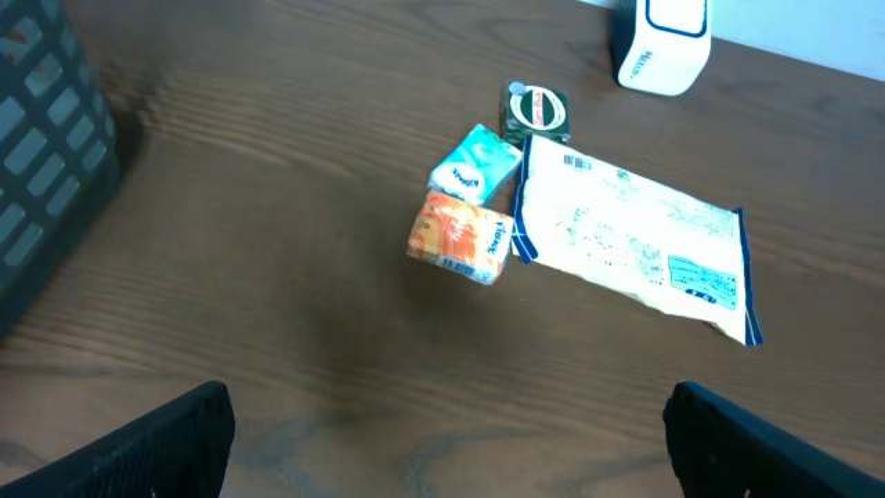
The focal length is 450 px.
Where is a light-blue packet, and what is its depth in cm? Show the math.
Position in the image: (472, 173)
Edges: (453, 150), (496, 189)
Apparent span = sqrt((496 - 453)^2 + (189 - 150)^2) = 58 px
Physical span ≈ 4.9 cm
Distance = focal length * physical span / apparent span = 450 * 4.9 / 58 = 38.0 cm
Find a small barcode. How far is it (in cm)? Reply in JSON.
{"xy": [575, 161], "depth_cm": 38.4}
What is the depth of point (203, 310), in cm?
31.1
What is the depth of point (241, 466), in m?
0.27
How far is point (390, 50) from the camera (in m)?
0.46
